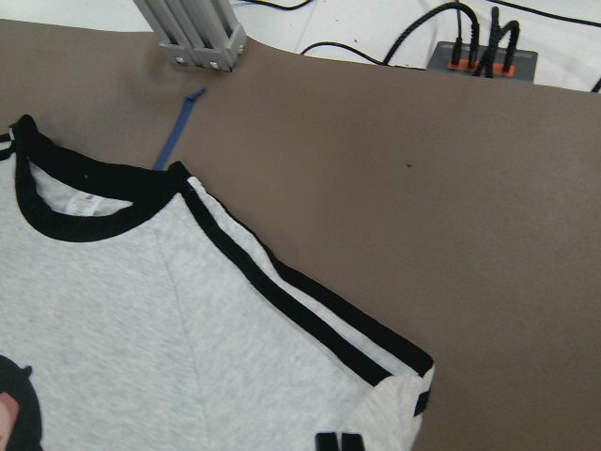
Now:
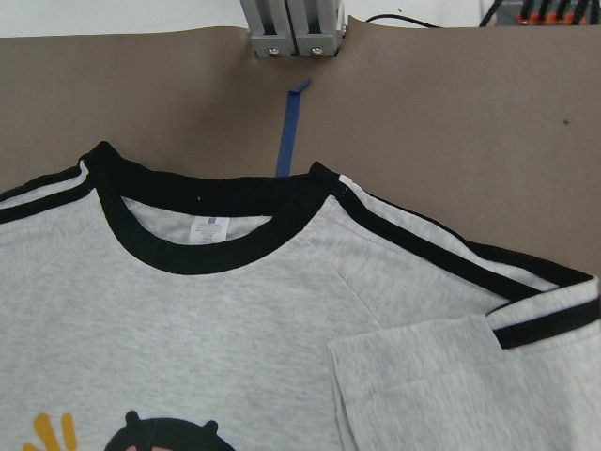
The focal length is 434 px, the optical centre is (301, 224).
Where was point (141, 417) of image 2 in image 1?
out of view
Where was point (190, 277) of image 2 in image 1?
[56, 241]
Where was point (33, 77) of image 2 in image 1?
[6, 53]
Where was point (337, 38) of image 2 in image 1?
[231, 55]
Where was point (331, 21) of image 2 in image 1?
[216, 39]
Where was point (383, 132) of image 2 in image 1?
[249, 145]
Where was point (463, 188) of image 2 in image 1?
[296, 209]
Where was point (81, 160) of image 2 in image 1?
[10, 128]
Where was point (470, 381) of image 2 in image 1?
[231, 384]
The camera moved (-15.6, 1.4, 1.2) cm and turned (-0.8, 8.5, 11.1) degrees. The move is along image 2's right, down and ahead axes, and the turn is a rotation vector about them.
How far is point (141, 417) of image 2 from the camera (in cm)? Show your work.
In image 1: out of view, so can't triangulate
Estimated depth ~ 26.8 cm
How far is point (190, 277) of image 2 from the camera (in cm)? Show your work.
In image 1: (56, 241)
Lens distortion: small
Without the rotation = (56, 241) rotated by (0.8, -8.5, -11.1) degrees = (-28, 295)
Shift in x = -28 - 190 = -218 px
Pixels from centre = -28 - 301 = -329 px
Depth = (focal length * move right - pixels from centre * move ahead) / shift = (434 * (-15.6) - (-329) * 1.2) / (-218) = (-6770.4 - (-394.8)) / (-218) = -6375.6 / (-218) = 29.2 cm
